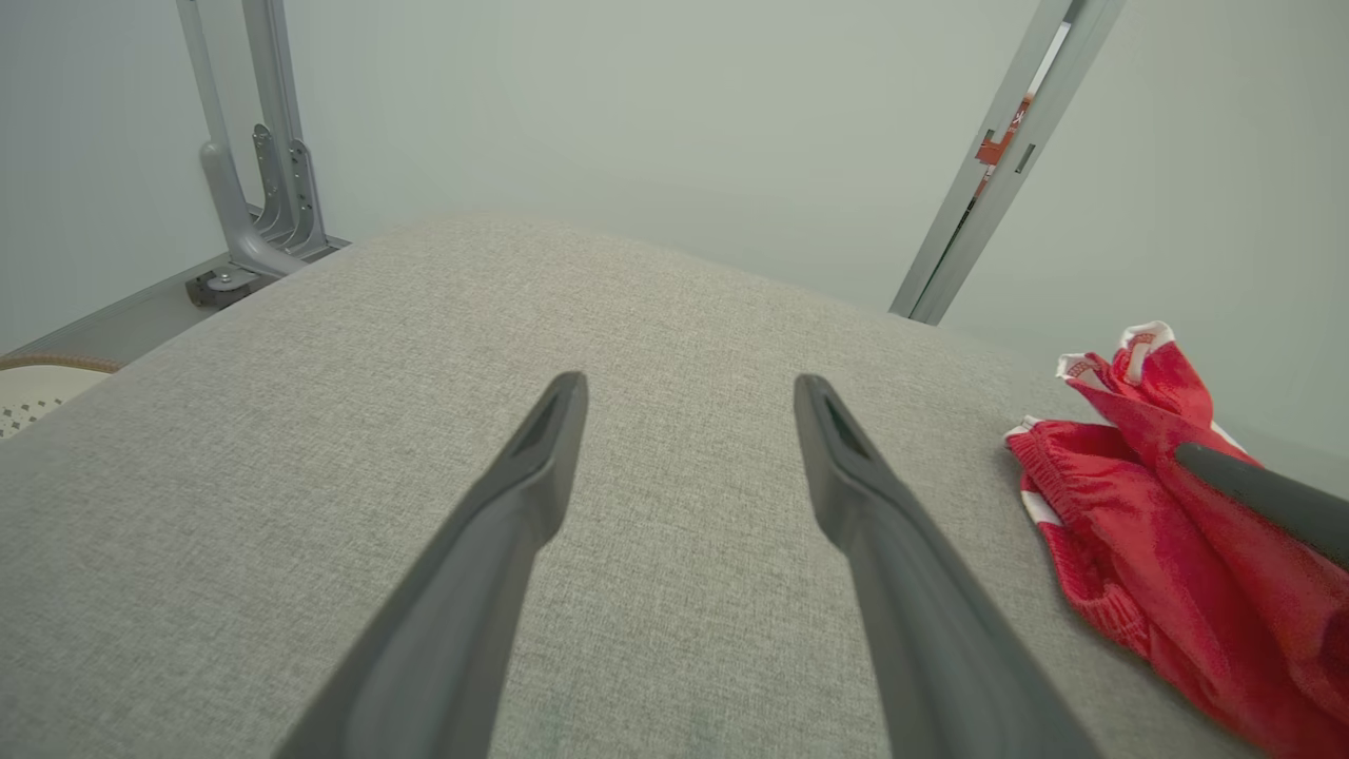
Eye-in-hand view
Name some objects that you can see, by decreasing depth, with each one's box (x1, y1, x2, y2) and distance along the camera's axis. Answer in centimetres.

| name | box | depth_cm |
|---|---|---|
| grey metal frame | [178, 0, 306, 277] | 78.3 |
| grey metal frame | [241, 0, 301, 219] | 76.9 |
| grey metal frame | [889, 0, 1123, 325] | 68.5 |

